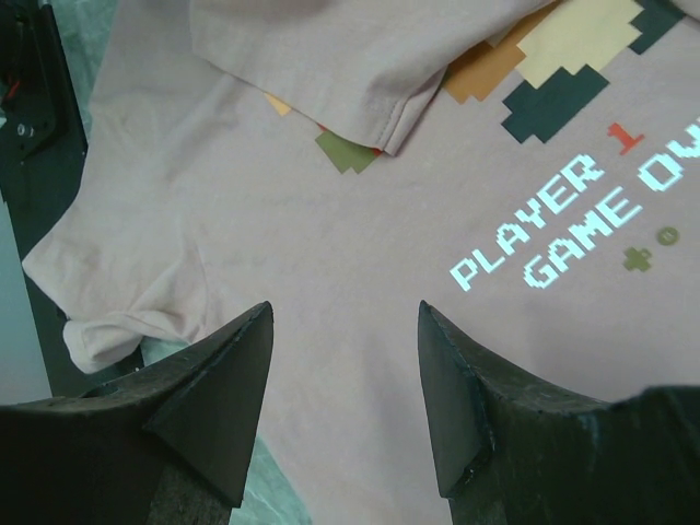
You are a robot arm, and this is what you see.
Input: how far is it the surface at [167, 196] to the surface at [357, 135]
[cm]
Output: 15.7 cm
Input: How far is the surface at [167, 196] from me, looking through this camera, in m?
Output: 0.306 m
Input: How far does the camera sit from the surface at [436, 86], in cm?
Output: 21.3 cm
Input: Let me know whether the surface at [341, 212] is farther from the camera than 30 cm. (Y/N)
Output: N
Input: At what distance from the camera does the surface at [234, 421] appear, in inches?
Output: 4.1 in
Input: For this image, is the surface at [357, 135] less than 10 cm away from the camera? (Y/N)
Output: N
